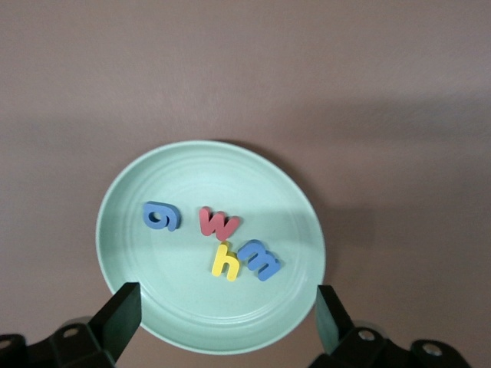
The green plate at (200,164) lies to the gripper's left.
Projected onto the approach axis, the distance from the fingertips to the green plate comes to 96mm.
Per the wrist feed, pointing the jaws at the green plate needs a move up.
